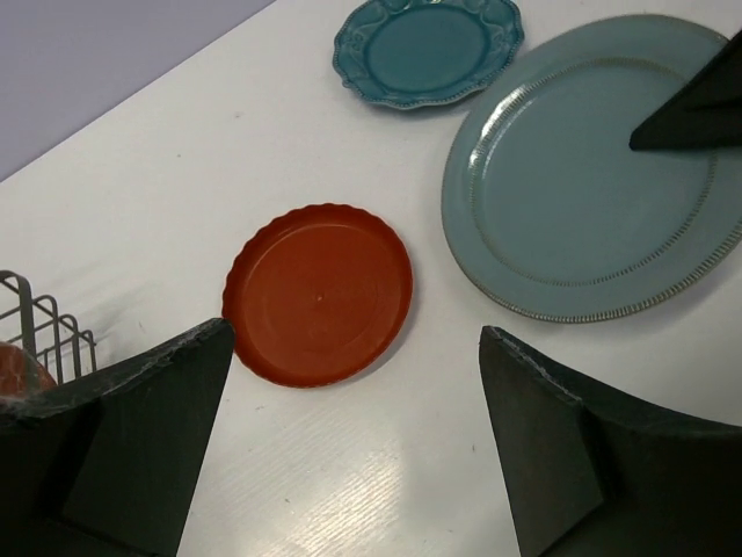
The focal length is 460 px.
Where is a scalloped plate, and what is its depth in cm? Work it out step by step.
Location: (406, 52)
Edges: (334, 54), (514, 54)
Size in pixels = 514 - 334 = 180 px
Actual size ~ 19.7 cm
Distance = focal length * actual size / size in pixels = 460 * 19.7 / 180 = 50.3 cm
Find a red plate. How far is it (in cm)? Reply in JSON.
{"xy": [318, 293], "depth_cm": 41.4}
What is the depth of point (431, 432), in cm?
34.9
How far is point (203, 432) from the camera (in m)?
0.129
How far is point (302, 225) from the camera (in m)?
0.442
